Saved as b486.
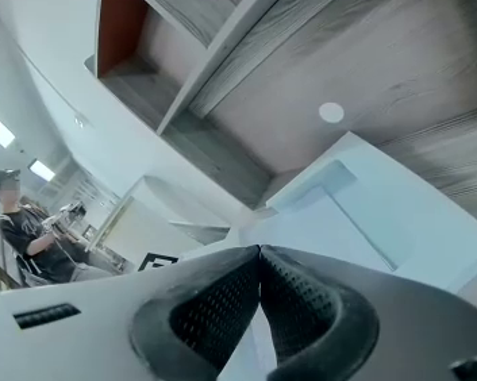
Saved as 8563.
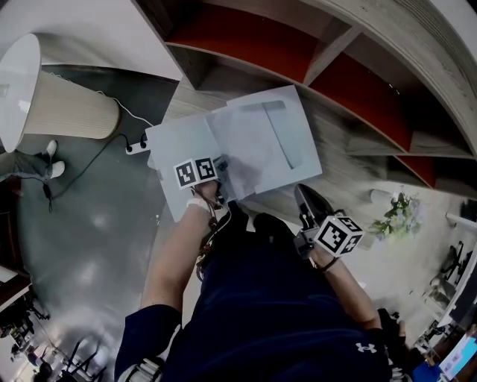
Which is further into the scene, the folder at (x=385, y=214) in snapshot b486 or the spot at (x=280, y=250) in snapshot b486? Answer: The folder at (x=385, y=214) in snapshot b486
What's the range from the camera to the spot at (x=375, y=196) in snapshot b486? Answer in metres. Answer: 0.261 meters
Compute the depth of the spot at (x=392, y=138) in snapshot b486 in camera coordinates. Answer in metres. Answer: 0.320 meters
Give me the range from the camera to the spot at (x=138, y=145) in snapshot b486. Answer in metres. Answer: 1.039 meters
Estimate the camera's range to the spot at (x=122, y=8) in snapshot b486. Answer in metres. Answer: 0.262 meters
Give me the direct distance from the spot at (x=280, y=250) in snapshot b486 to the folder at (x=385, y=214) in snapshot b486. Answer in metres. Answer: 0.215 meters
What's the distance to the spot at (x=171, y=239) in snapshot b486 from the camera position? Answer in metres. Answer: 1.109 meters
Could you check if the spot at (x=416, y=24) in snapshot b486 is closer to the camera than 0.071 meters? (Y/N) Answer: N
